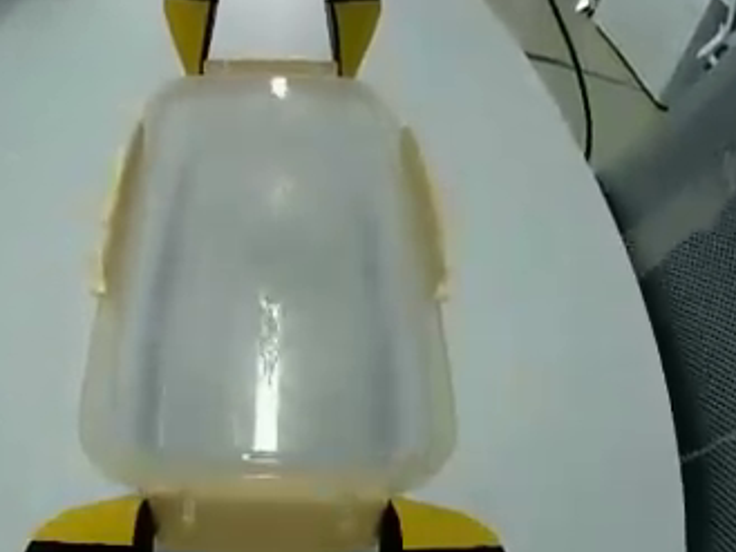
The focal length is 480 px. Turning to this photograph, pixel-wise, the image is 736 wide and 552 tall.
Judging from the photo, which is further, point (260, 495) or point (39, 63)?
point (39, 63)

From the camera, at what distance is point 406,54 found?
0.353 metres

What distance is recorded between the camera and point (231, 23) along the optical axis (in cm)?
34.2

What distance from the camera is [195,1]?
16.6 cm

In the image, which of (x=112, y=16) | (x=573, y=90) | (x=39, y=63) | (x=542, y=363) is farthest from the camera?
(x=573, y=90)

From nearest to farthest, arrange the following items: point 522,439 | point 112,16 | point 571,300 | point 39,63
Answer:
point 522,439, point 571,300, point 39,63, point 112,16

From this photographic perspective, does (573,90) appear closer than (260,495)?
No

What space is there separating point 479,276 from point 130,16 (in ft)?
1.176

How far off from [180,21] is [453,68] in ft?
0.803

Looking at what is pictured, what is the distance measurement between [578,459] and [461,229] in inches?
5.46

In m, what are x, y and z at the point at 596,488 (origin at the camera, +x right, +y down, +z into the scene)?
(0.119, 0.102, 0.200)

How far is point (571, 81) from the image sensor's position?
6.556ft

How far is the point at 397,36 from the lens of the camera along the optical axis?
0.367 metres

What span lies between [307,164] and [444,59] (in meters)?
0.210

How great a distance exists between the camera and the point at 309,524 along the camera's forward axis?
10.7 cm

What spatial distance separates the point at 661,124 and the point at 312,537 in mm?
327

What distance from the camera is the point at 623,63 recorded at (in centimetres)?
229.0

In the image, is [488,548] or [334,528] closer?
[488,548]

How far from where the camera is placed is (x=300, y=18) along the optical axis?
360 mm

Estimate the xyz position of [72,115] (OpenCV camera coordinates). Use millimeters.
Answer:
(-193, -112, 260)

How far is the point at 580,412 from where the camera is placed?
0.219 meters

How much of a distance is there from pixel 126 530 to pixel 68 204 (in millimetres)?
207

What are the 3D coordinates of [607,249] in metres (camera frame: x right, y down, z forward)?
(0.159, -0.018, 0.283)
